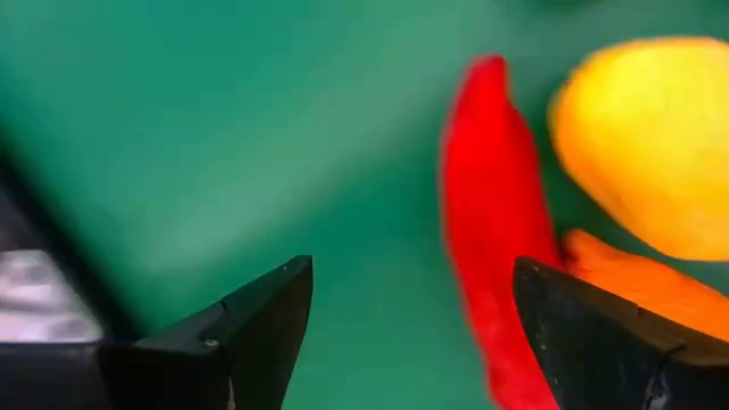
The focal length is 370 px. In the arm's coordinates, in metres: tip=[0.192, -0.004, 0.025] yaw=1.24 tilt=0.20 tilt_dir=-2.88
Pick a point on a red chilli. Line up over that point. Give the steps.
Red chilli: pixel (491, 256)
Going straight down, the gripper lands at: (405, 232)
Error right in the image ≈ 0.028 m
Error up in the image ≈ 0.001 m
Image right, in the arm's axes = (cos(yaw), sin(yaw)) = (cos(1.24), sin(1.24)) = (0.325, 0.946)
Image up, in the arm's axes = (-sin(yaw), cos(yaw)) = (-0.946, 0.325)
Move = error right × image right + error up × image up = 0.028 × (0.325, 0.946) + 0.001 × (-0.946, 0.325) = (0.008, 0.027) m
New position = tip + move = (0.192, -0.004) + (0.008, 0.027) = (0.200, 0.023) m
Distance to move = √(0.008² + 0.027²) = 0.028 m
Lined up to begin with (within 0.02 m)? 0.028 ≥ 0.02, so no
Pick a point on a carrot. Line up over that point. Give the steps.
Carrot: pixel (638, 284)
Going straight down, the gripper lands at: (405, 232)
Error right in the image ≈ 0.077 m
Error up in the image ≈ -0.008 m
Image right, in the arm's axes = (cos(yaw), sin(yaw)) = (cos(1.24), sin(1.24)) = (0.325, 0.946)
Image up, in the arm's axes = (-sin(yaw), cos(yaw)) = (-0.946, 0.325)
Move = error right × image right + error up × image up = 0.077 × (0.325, 0.946) + (-0.008) × (-0.946, 0.325) = (0.033, 0.070) m
New position = tip + move = (0.192, -0.004) + (0.033, 0.070) = (0.225, 0.066) m
Distance to move = √(0.033² + 0.070²) = 0.077 m
Lined up to begin with (within 0.02 m)? 0.077 ≥ 0.02, so no
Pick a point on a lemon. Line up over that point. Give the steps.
Lemon: pixel (644, 144)
Going straight down, the gripper lands at: (405, 232)
Error right in the image ≈ 0.066 m
Error up in the image ≈ 0.038 m
Image right, in the arm's axes = (cos(yaw), sin(yaw)) = (cos(1.24), sin(1.24)) = (0.325, 0.946)
Image up, in the arm's axes = (-sin(yaw), cos(yaw)) = (-0.946, 0.325)
Move = error right × image right + error up × image up = 0.066 × (0.325, 0.946) + 0.038 × (-0.946, 0.325) = (-0.014, 0.075) m
New position = tip + move = (0.192, -0.004) + (-0.014, 0.075) = (0.178, 0.071) m
Distance to move = √((-0.014)² + 0.075²) = 0.076 m
Lined up to begin with (within 0.02 m)? 0.076 ≥ 0.02, so no
